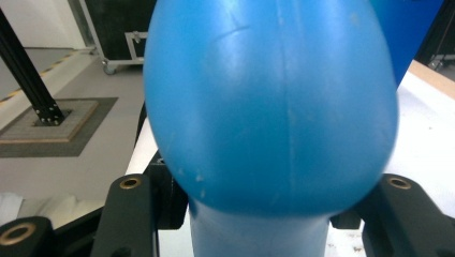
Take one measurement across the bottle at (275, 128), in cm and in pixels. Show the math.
Physical size ≈ 5.7 cm
Opposite edges: (152, 128), (395, 128)
Size in pixels = 395 − 152 = 243 px
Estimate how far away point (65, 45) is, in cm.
245.6
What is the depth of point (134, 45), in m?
1.769
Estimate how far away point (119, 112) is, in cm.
148.8
